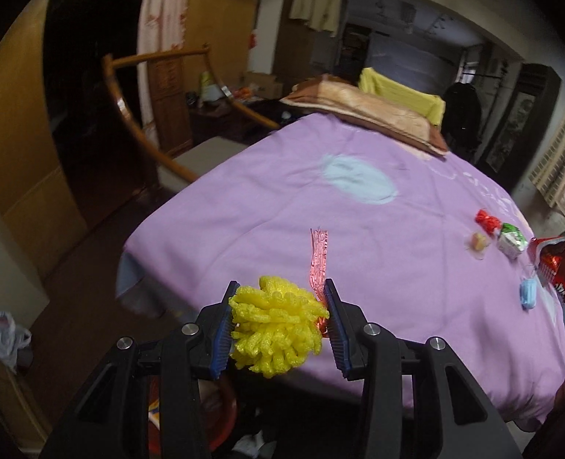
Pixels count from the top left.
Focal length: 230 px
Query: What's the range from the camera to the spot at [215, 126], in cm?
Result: In camera coordinates, the spot at [215, 126] has a depth of 146.3 cm.
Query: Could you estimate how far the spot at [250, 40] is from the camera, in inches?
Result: From where the picture was taken, the spot at [250, 40] is about 67.9 in away.
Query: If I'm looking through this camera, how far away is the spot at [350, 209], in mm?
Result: Looking through the camera, the spot at [350, 209] is about 306 mm away.
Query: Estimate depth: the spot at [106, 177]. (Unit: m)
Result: Seen from the camera, the spot at [106, 177] lies at a depth of 1.413 m.
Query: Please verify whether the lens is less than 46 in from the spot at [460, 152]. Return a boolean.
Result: False
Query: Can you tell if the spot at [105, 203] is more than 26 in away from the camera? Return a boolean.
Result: True
